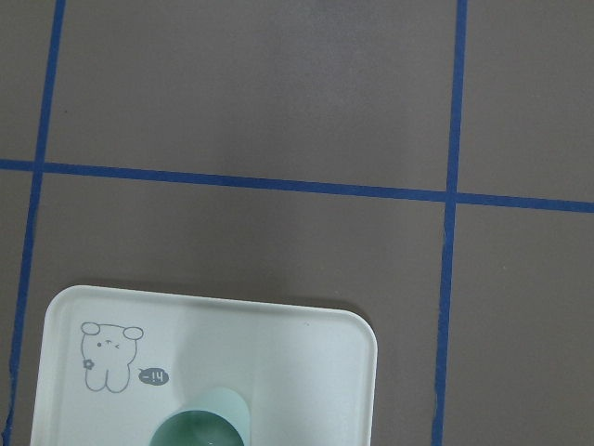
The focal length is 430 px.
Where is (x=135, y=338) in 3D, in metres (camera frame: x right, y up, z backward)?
(-0.153, -0.111, -0.407)

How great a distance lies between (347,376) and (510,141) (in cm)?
27.2

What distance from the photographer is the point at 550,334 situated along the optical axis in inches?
15.66

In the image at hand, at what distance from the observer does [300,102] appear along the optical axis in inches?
16.50

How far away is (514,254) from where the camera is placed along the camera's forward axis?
1.324 ft

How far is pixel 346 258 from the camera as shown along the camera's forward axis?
408 millimetres

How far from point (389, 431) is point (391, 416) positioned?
0.044 feet

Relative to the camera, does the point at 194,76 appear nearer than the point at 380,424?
No

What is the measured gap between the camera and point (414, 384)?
0.40 metres

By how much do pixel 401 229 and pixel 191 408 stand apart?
0.26 metres

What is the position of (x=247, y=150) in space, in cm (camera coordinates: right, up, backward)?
(-4.9, 7.0, -41.8)

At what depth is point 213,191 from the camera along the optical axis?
1.366 feet

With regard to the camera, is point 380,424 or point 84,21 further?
point 84,21

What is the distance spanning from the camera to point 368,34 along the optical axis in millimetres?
421

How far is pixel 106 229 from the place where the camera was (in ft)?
1.37

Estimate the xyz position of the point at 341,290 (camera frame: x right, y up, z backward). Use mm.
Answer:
(42, -65, -407)

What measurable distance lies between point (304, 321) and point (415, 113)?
8.90 inches

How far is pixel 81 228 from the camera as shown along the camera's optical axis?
418mm

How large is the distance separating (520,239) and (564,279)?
0.06m

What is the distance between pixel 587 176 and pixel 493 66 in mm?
137
